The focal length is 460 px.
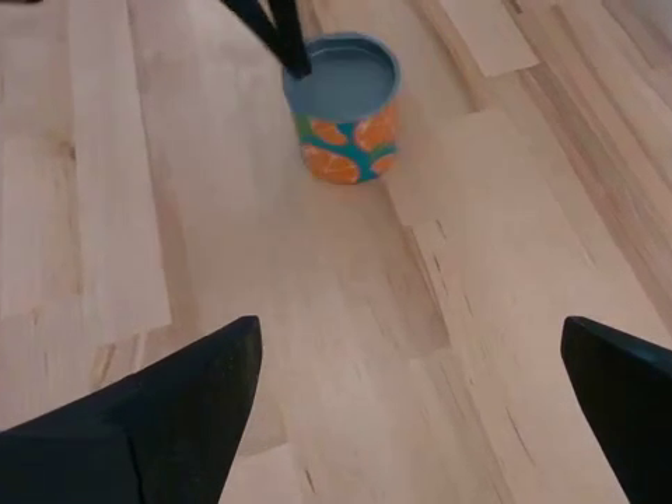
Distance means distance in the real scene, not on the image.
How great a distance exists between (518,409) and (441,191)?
0.130 meters

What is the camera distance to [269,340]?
24.6 centimetres

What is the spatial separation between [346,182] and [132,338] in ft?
0.486

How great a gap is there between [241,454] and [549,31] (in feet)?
1.120

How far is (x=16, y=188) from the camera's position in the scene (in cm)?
30.7

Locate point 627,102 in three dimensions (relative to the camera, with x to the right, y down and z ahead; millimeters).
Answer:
(194, -99, 285)

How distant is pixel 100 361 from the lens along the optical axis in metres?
0.252

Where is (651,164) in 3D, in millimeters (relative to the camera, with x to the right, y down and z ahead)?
(196, -54, 264)

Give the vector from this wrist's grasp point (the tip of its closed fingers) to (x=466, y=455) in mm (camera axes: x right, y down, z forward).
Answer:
(42, 78, 103)

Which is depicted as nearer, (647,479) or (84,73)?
(647,479)

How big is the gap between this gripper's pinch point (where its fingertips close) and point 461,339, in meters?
0.137

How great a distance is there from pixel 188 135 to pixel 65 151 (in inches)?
3.22

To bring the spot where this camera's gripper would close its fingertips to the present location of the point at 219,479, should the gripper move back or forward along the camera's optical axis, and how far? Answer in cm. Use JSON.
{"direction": "back", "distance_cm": 2.1}

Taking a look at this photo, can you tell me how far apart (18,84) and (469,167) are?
0.325 metres

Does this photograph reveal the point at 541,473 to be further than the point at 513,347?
No

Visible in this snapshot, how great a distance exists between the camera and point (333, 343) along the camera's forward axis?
9.48 inches

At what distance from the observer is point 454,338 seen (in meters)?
0.235

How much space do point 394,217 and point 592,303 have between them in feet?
0.393

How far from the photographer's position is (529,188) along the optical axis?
0.267 m

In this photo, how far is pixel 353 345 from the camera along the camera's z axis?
239mm

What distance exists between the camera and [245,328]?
10.0cm

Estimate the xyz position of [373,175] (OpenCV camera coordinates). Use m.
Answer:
(0.023, -0.046, 0.277)

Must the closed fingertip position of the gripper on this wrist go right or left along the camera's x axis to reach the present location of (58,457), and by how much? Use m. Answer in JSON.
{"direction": "left", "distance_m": 0.049}

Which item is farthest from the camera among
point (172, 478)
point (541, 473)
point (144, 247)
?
point (144, 247)

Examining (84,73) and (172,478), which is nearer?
(172,478)

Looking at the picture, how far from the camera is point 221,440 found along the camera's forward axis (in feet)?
0.284

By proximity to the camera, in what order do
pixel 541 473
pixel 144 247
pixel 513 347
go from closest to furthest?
pixel 541 473
pixel 513 347
pixel 144 247
